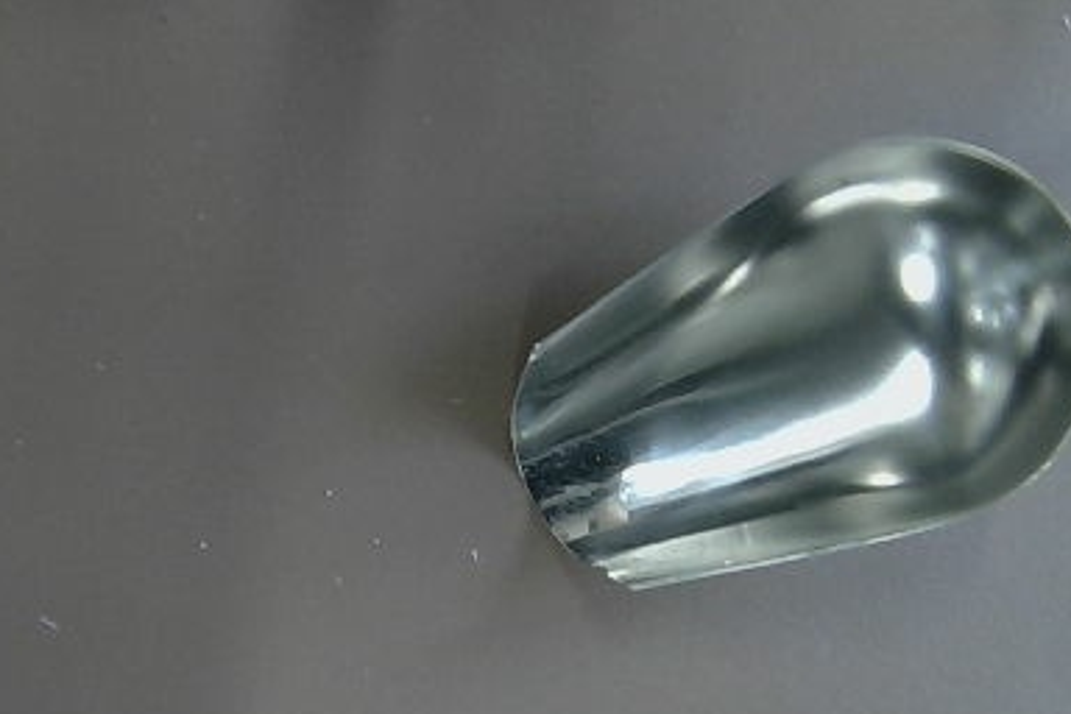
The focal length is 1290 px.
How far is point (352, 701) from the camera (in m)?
0.360
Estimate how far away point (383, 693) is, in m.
0.361
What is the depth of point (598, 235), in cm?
36.4
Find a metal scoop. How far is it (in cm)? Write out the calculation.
Position in the image: (804, 366)
Edges: (840, 156), (1008, 493)
Span in the image = sqrt((1008 - 840)^2 + (493 - 156)^2) = 377 px
Real span: about 10.0 cm
Distance from the camera = focal length * real span / span in the image = 1290 * 10.0 / 377 = 34.2 cm
